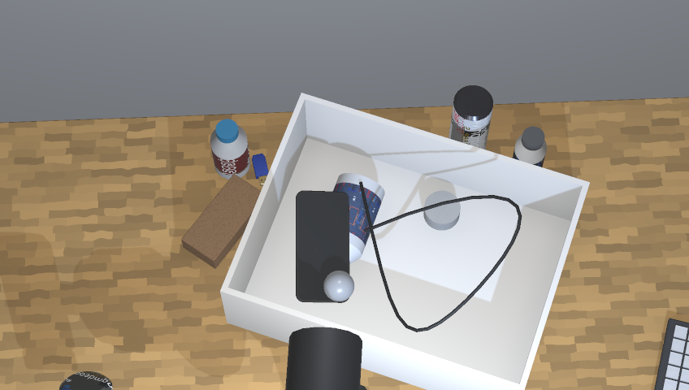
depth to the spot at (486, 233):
6.9 ft
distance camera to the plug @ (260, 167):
7.0 ft
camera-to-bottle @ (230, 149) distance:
6.8 ft
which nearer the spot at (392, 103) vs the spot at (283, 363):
The spot at (283, 363)
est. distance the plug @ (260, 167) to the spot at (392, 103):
2.8 ft
